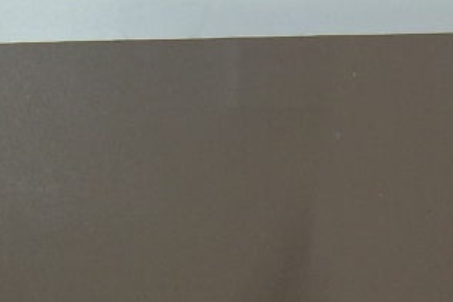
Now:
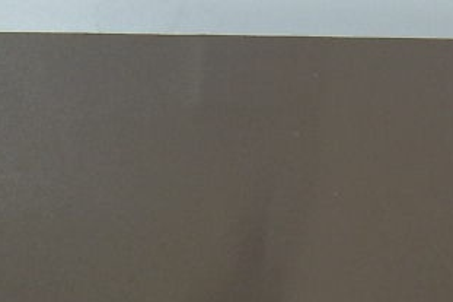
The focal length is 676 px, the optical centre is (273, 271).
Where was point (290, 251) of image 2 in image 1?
[338, 254]
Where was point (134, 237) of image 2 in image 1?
[177, 245]
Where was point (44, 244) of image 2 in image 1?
[86, 256]
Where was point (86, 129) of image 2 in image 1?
[123, 137]
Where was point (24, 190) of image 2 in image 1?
[62, 202]
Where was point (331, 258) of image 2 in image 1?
[380, 260]
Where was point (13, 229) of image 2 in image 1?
[54, 242]
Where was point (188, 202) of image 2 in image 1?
[230, 207]
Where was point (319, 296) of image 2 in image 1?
[370, 299]
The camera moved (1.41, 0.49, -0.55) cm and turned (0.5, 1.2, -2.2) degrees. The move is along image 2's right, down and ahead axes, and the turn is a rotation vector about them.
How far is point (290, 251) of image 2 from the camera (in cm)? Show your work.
In image 1: (338, 254)
Lens distortion: small
With the camera's turn undone = (338, 254) rotated by (-0.5, -1.2, 2.2) degrees = (324, 262)
Disparity in x = 324 - 290 = 34 px
Pixels from centre = 324 - 273 = 51 px
Depth = (focal length * move right - pixels from centre * move ahead) / disparity = (676 * 1.41 - 51 * (-0.55)) / 34 = (953.16 - (-28.05)) / 34 = 981.21 / 34 = 28.9 cm
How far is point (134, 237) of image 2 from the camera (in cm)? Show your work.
In image 1: (177, 245)
Lens distortion: small
With the camera's turn undone = (177, 245) rotated by (-0.5, -1.2, 2.2) degrees = (164, 247)
Disparity in x = 164 - 134 = 30 px
Pixels from centre = 164 - 273 = -109 px
Depth = (focal length * move right - pixels from centre * move ahead) / disparity = (676 * 1.41 - (-109) * (-0.55)) / 30 = (953.16 - 59.95) / 30 = 893.21 / 30 = 29.8 cm
